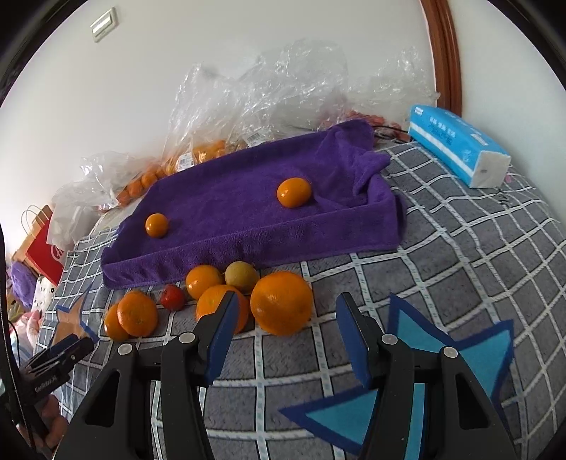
Seen from the camera, the surface at (278, 363) lies further off than the surface at (189, 362) by about 6.6 cm.
Seen from the camera, the surface at (346, 246) lies further off than the surface at (411, 300) by about 4.0 cm.
Seen from the camera, the surface at (341, 157) lies further off than the surface at (346, 386) by about 15.9 cm.
The photo places the surface at (317, 179) at a depth of 26.0 cm.
